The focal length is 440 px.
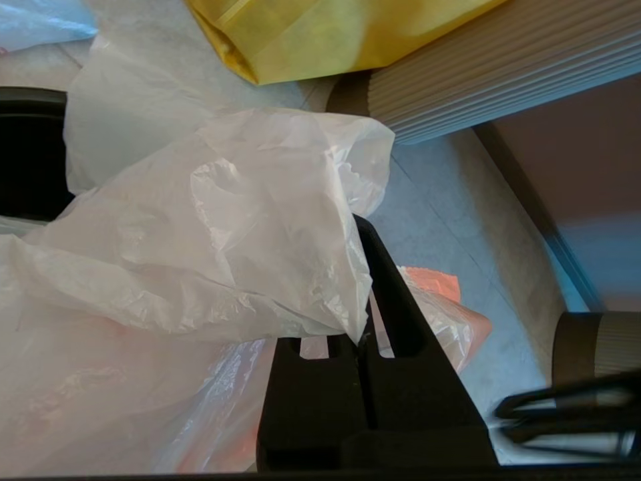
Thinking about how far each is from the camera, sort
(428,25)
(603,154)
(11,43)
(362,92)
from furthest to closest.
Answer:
(603,154) > (362,92) > (428,25) > (11,43)

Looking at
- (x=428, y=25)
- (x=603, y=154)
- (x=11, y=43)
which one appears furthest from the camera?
(x=603, y=154)

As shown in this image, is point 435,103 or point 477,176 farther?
point 477,176

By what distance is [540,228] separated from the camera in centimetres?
113.6

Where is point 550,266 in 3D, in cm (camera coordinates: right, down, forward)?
(60.8, 6.8, 117.6)

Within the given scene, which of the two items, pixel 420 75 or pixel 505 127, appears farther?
pixel 505 127

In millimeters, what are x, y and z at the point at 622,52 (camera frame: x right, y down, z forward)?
(279, -174, 414)

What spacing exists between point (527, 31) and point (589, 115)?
1.695 ft

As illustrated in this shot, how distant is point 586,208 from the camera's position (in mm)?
1018

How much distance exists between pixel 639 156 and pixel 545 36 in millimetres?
580

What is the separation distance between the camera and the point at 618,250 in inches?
41.06

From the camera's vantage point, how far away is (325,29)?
1.859ft

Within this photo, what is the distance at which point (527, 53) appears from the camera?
0.464 m

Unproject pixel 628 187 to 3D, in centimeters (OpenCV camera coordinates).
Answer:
(63.6, -11.0, 92.4)

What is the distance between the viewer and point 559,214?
3.528 ft

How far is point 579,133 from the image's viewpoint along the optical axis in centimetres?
90.7

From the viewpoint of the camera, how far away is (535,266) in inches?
44.38

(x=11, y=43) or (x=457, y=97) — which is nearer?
(x=11, y=43)

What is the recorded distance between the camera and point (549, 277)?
45.83 inches

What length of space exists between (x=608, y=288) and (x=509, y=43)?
36.03 inches

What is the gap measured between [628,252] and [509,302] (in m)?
0.298

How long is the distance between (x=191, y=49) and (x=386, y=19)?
10.62 inches

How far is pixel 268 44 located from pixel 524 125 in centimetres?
65.0
